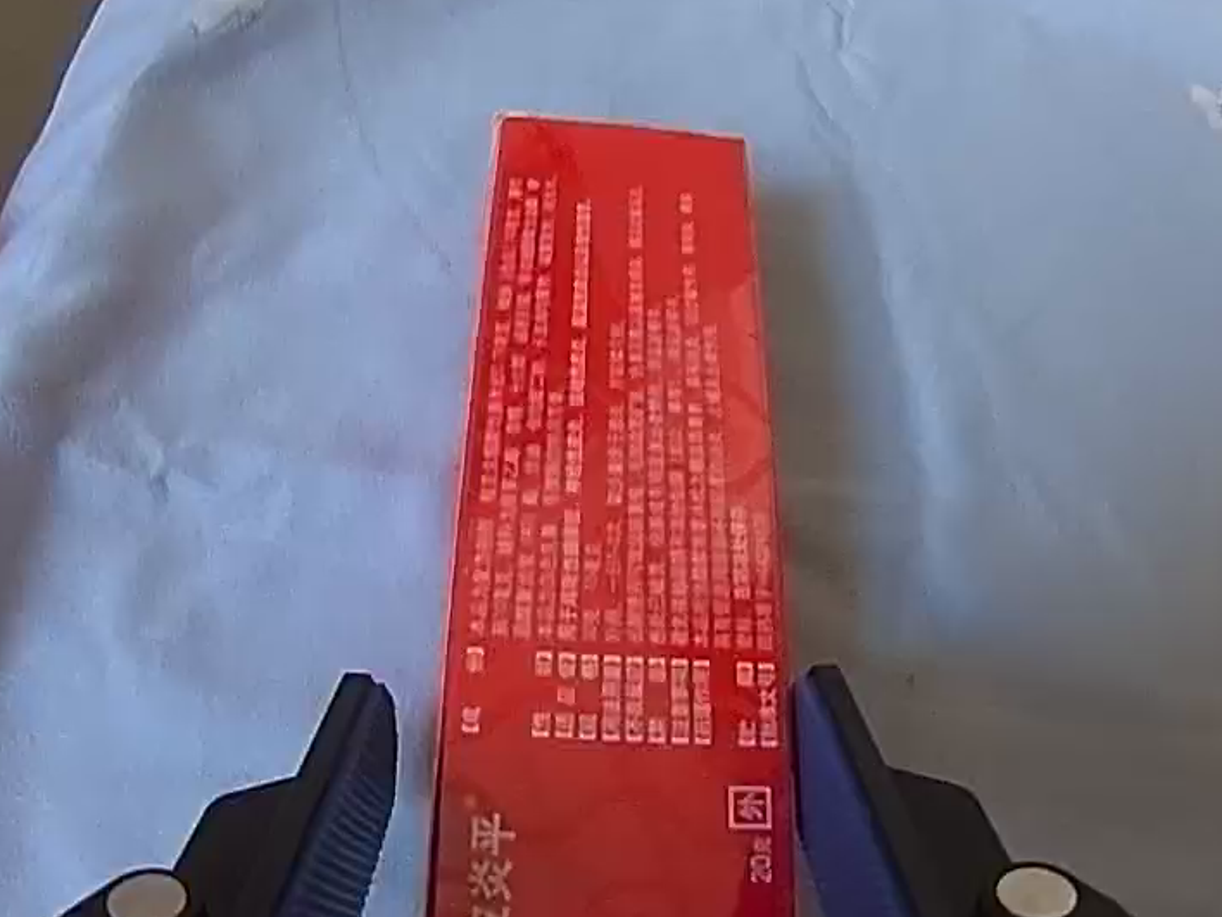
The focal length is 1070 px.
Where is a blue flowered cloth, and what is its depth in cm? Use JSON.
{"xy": [1039, 228], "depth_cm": 20.2}
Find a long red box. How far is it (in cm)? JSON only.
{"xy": [625, 591], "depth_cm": 12.2}
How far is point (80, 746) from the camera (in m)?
0.12
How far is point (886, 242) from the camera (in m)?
0.19
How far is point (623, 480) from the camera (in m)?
0.13
